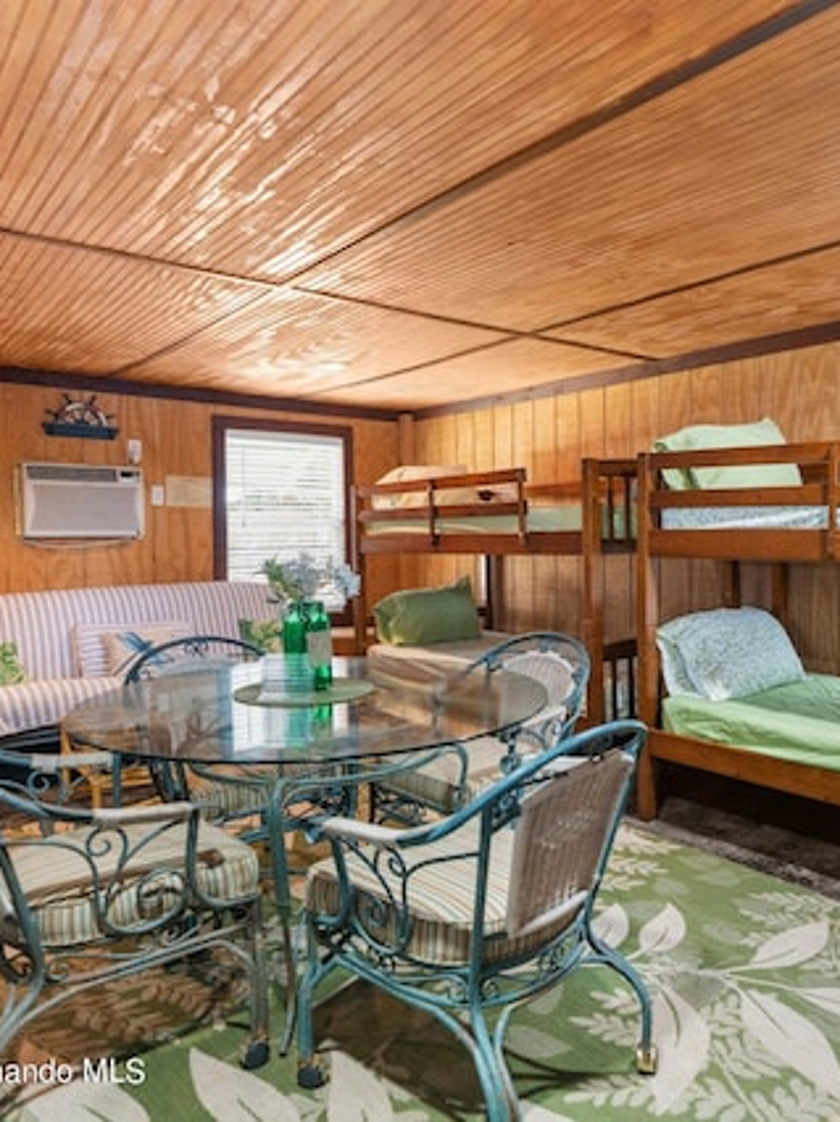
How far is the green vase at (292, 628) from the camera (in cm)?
283.0
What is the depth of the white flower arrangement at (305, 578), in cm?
266.8
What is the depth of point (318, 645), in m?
2.795
